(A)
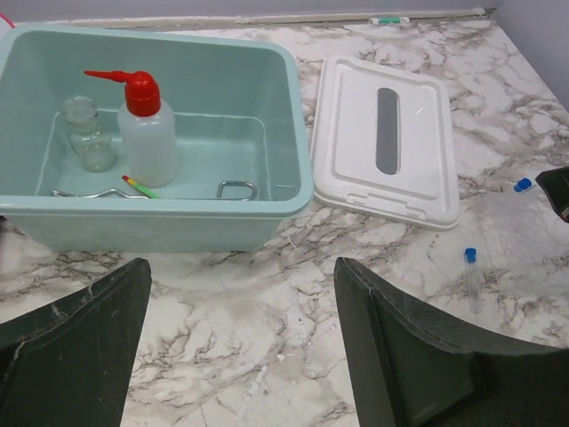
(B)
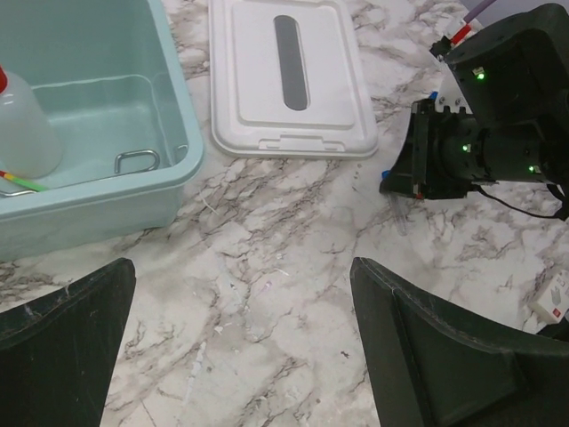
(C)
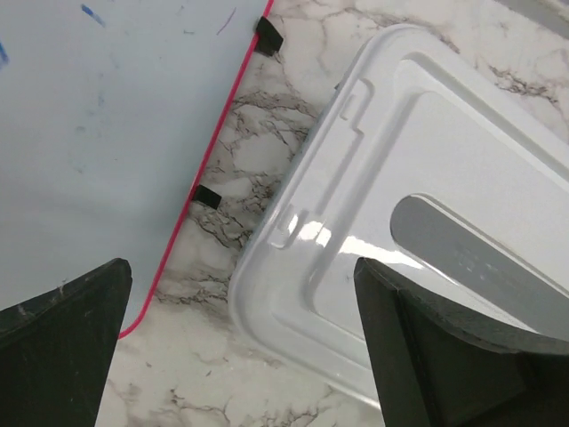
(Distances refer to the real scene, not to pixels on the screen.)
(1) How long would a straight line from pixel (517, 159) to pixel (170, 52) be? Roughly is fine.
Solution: About 0.24 meters, straight-line.
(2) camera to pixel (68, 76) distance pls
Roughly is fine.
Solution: It's 0.21 meters away.
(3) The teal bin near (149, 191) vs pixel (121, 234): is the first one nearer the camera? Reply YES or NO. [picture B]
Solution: YES
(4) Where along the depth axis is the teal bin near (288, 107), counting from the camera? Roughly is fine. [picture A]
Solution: Estimated at 0.39 meters.
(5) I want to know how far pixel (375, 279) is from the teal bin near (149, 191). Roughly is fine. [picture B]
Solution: Somewhere around 0.20 meters.
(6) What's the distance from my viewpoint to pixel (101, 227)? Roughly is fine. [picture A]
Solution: About 0.35 meters from the camera.
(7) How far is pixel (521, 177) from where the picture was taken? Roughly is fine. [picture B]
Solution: About 0.31 meters from the camera.
